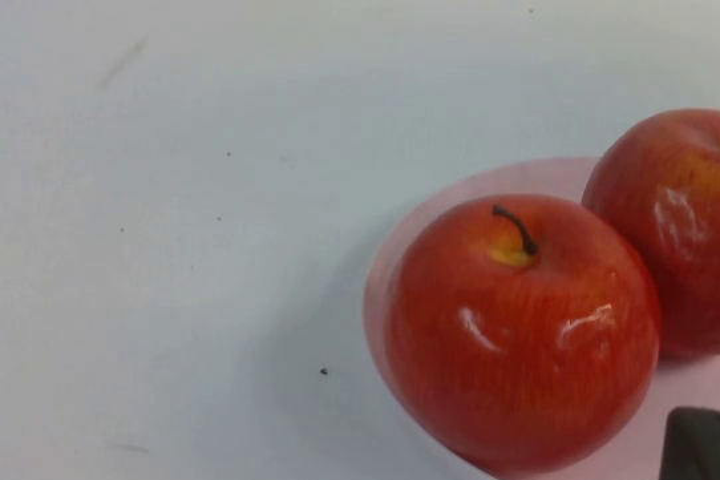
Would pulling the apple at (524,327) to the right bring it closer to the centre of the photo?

no

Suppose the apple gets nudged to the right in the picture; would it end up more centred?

no

